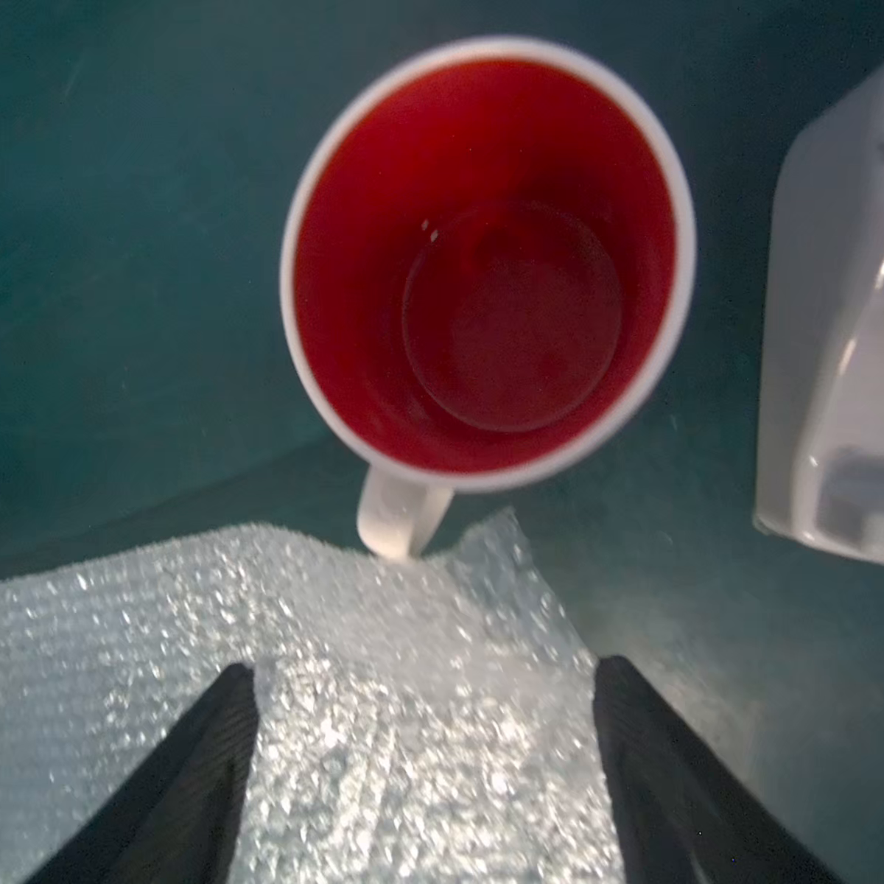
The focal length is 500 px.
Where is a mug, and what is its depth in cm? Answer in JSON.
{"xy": [489, 250], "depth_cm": 17.3}
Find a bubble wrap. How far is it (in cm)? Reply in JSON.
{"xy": [425, 765], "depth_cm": 19.4}
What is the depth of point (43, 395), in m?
0.241
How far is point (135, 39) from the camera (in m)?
0.220
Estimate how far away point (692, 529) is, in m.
0.164
